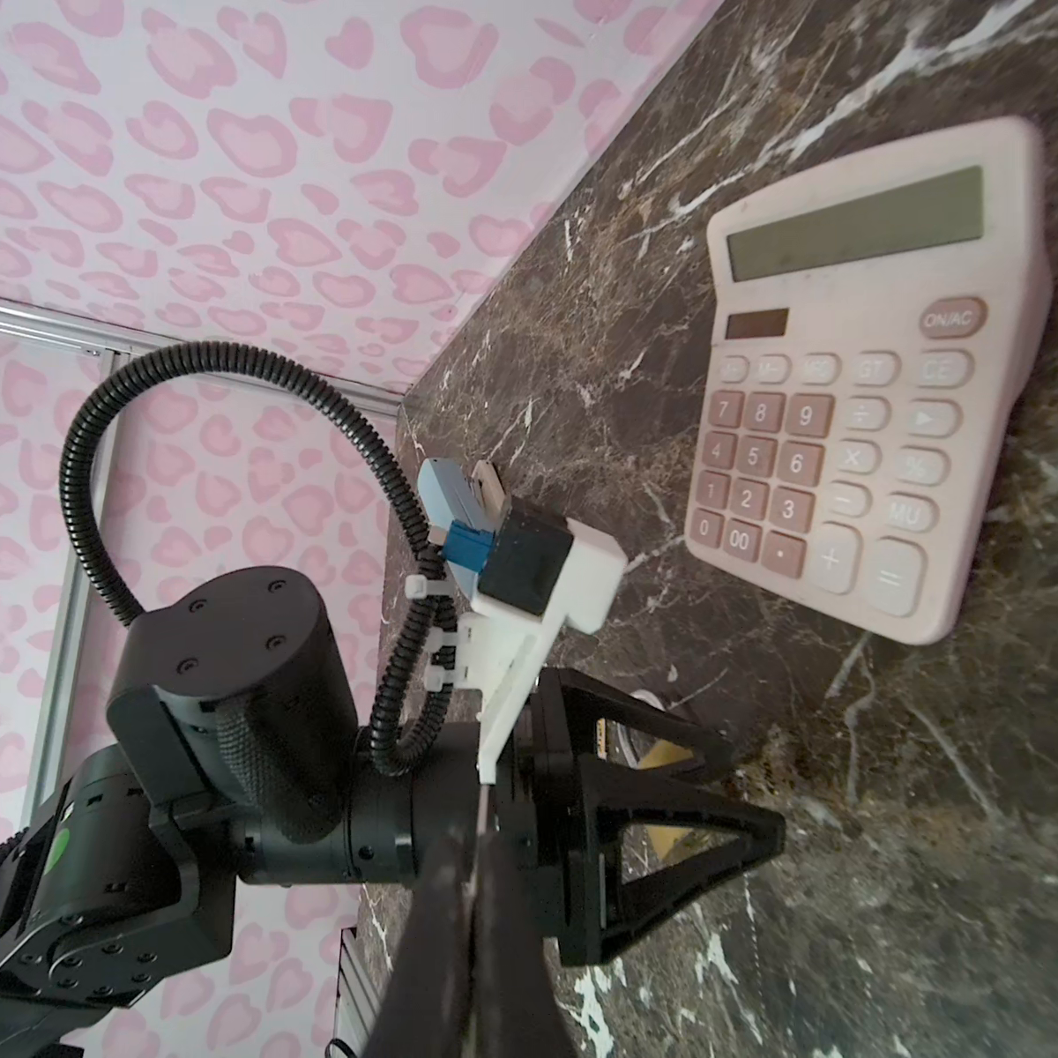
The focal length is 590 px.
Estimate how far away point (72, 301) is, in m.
0.754
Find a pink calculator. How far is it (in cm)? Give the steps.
Location: (882, 270)
Endpoints: (710, 362), (1022, 385)
Size in the image = sqrt((1022 - 710)**2 + (385 - 362)**2) = 313 px
Actual size ~ 11.4 cm
Distance = focal length * actual size / size in the image = 590 * 11.4 / 313 = 21.5 cm
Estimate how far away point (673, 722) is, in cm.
25.3
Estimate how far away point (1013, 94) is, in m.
0.193
